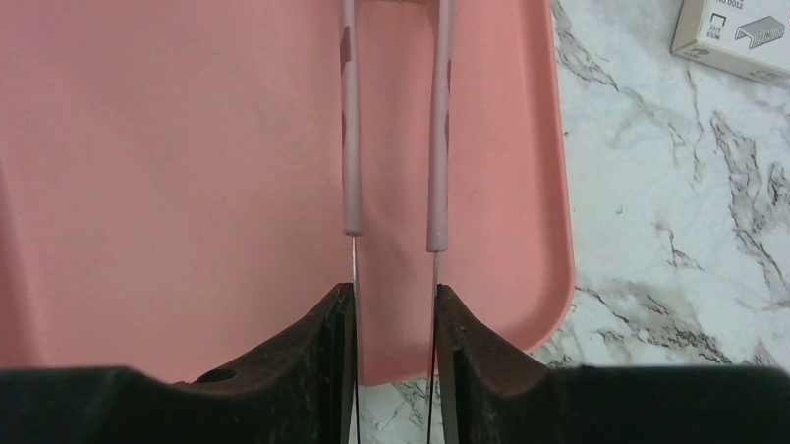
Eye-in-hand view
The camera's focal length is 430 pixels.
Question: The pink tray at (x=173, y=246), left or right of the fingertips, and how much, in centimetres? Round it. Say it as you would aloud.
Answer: Left nine centimetres

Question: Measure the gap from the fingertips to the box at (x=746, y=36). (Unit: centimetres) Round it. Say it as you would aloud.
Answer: Nineteen centimetres

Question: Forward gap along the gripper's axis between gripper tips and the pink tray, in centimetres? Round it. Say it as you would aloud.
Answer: Two centimetres

